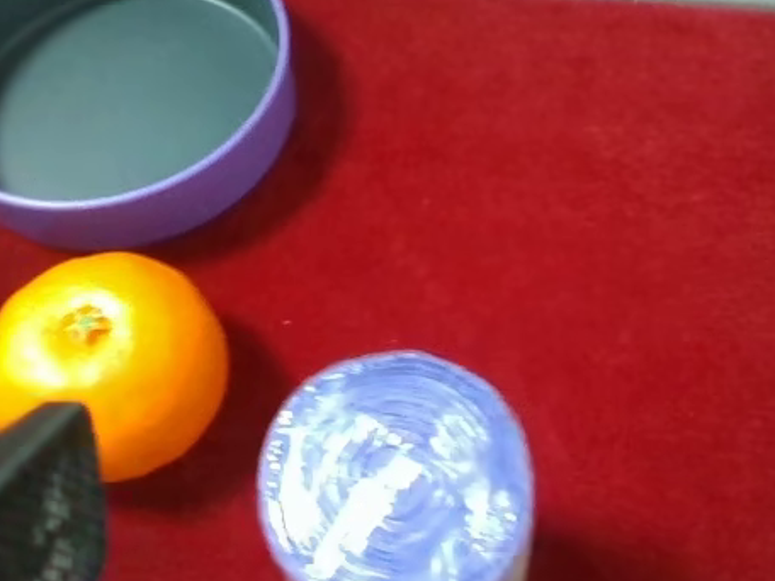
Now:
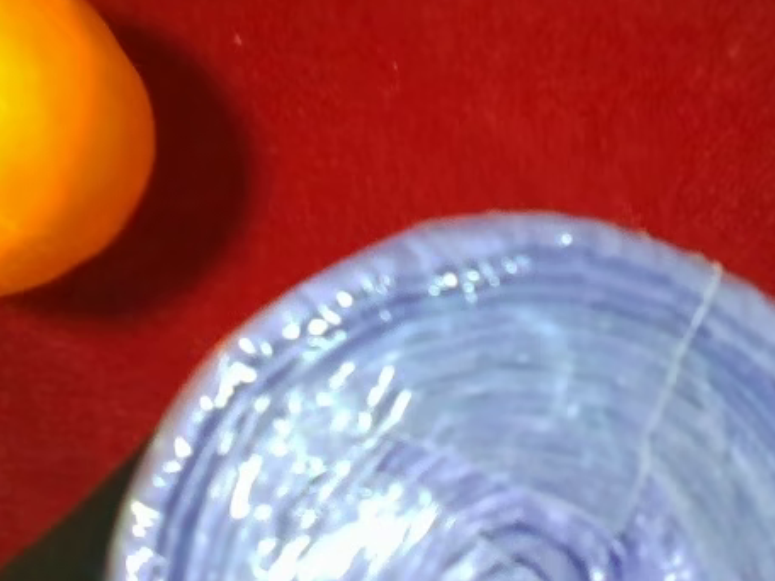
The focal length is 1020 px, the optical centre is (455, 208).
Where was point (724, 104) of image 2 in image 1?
[616, 372]
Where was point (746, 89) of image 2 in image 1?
[630, 363]
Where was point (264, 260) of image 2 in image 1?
hidden
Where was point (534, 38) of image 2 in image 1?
[487, 326]
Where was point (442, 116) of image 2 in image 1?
hidden
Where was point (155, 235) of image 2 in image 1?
[215, 453]
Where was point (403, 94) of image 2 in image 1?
hidden
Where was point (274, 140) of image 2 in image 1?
hidden
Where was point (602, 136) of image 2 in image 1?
[533, 391]
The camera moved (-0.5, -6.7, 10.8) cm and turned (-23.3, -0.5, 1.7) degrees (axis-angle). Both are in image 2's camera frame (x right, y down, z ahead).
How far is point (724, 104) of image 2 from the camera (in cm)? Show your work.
Same point in image 1: (616, 372)
Lens distortion: small
Corrected for the turn = (616, 372) rotated by (23.3, 0.5, -1.7) degrees = (627, -55)
Shift in y = -55 − 104 = -159 px
Pixels from centre = -55 − 208 = -263 px
Depth = (focal length × move down − pixels from centre × move ahead) ÷ shift = (1020 × (-6.7) − (-263) × 10.8) ÷ (-159) = (-6834 − (-2840.4)) ÷ (-159) = -3993.6 ÷ (-159) = 25.1 cm
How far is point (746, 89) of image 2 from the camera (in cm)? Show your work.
Same point in image 1: (630, 363)
Lens distortion: small
Corrected for the turn = (630, 363) rotated by (23.3, 0.5, -1.7) degrees = (642, -65)
Shift in y = -65 − 89 = -154 px
Pixels from centre = -65 − 208 = -273 px
Depth = (focal length × move down − pixels from centre × move ahead) ÷ shift = (1020 × (-6.7) − (-273) × 10.8) ÷ (-154) = (-6834 − (-2948.4)) ÷ (-154) = -3885.6 ÷ (-154) = 25.2 cm
